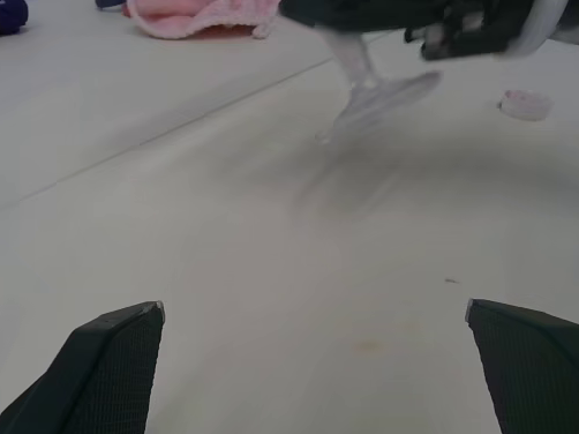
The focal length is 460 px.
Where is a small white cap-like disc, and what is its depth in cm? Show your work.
Pixel: (524, 104)
Edge pixels: (499, 102), (550, 108)
Size in the image = √((550 − 499)² + (108 − 102)²) = 51 px
True size ≈ 4.7 cm
Depth = focal length × true size / size in the image = 460 × 4.7 / 51 = 42.4 cm
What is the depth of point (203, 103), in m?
0.367
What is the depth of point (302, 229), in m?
0.251
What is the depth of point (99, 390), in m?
0.068
